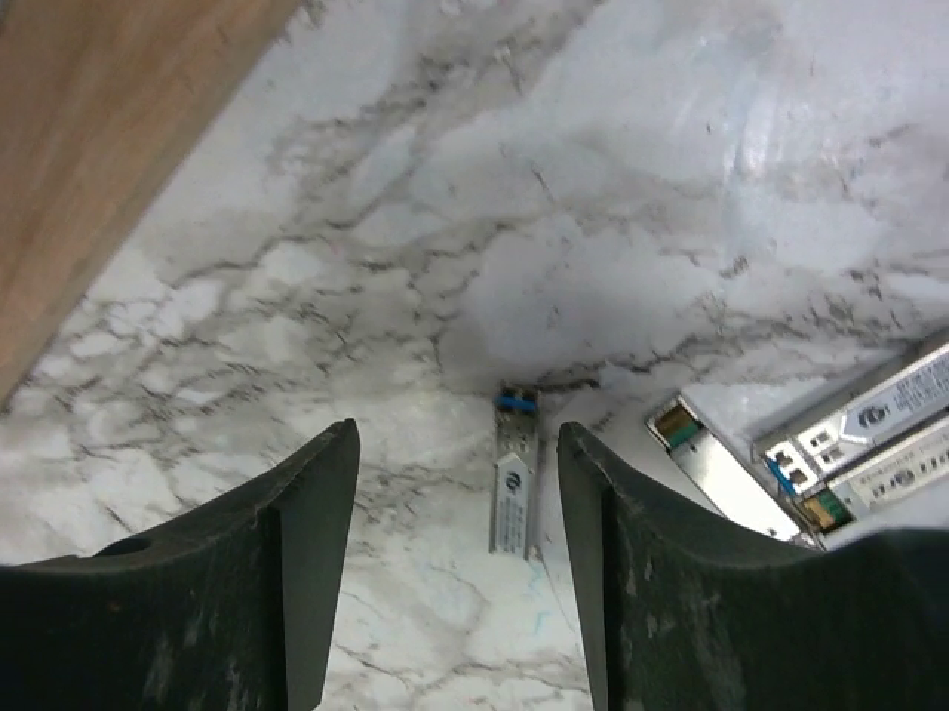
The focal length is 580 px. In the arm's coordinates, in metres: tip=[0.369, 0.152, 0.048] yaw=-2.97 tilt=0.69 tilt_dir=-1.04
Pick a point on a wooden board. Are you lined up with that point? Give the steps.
Wooden board: pixel (113, 85)
Where the gripper would land if it went straight down: (491, 398)
Offset right in the picture ≈ -0.113 m
Offset up in the picture ≈ 0.097 m
Picture right, in the arm's axes = (cos(yaw), sin(yaw)) = (cos(-2.97), sin(-2.97)) = (-0.985, -0.171)
Picture up, in the arm's axes = (-sin(yaw), cos(yaw)) = (0.171, -0.985)
Move = offset right · picture right + offset up · picture up = -0.113 · (-0.985, -0.171) + 0.097 · (0.171, -0.985) = (0.128, -0.076) m
Goal = tip + move = (0.369, 0.152) + (0.128, -0.076) = (0.497, 0.076) m
Distance to move = √(0.128² + (-0.076)²) = 0.149 m
Lined up (within 0.02 m)? 0.149 ≥ 0.02, so no
